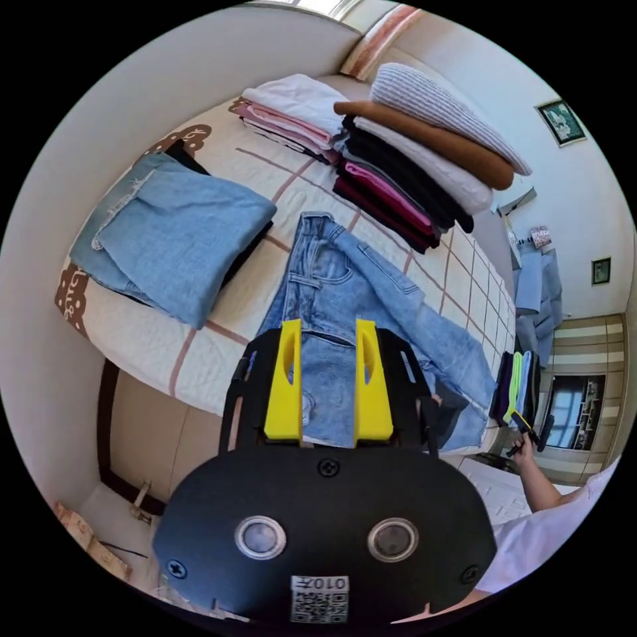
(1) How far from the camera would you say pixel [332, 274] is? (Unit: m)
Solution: 0.449 m
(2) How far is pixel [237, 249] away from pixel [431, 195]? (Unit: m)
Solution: 0.480 m
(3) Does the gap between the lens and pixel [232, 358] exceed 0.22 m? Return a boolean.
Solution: true
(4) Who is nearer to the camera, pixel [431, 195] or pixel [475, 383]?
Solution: pixel [431, 195]
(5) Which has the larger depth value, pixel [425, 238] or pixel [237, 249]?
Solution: pixel [425, 238]
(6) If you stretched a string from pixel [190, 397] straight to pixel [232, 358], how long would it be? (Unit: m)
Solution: 0.149 m
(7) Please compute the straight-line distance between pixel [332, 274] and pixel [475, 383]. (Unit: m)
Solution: 0.814 m
